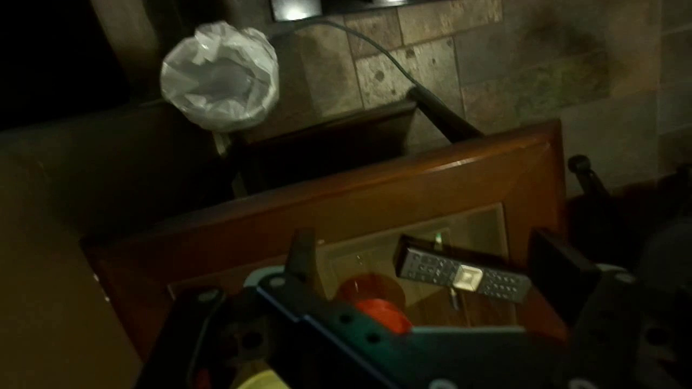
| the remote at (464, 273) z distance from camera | 53.9 cm. |
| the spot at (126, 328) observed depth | 57.9 cm. |
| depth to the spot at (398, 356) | 7.8 cm. |
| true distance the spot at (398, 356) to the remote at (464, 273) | 49.0 cm. |
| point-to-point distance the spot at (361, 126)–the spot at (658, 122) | 95.6 cm. |
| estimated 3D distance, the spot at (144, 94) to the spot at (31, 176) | 66.1 cm. |
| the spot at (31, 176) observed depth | 51.7 cm. |
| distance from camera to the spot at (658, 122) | 126.8 cm. |
